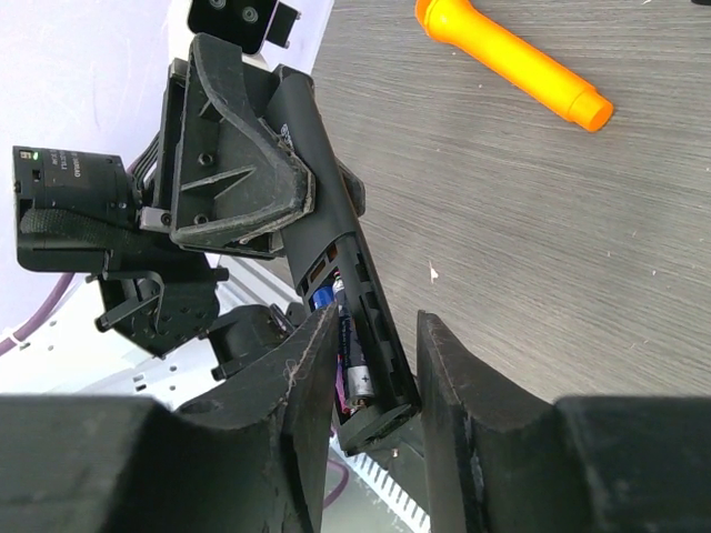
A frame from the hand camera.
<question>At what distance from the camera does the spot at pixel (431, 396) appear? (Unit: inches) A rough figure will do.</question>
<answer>Roughly 4 in</answer>
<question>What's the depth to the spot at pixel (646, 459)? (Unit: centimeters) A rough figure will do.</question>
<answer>Roughly 3 cm</answer>
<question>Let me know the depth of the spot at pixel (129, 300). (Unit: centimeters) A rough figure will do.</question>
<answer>Roughly 33 cm</answer>
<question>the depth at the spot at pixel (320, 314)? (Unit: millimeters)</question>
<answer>Roughly 137 mm</answer>
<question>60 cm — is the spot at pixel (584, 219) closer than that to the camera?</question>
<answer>Yes</answer>
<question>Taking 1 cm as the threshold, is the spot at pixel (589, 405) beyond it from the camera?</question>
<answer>Yes</answer>
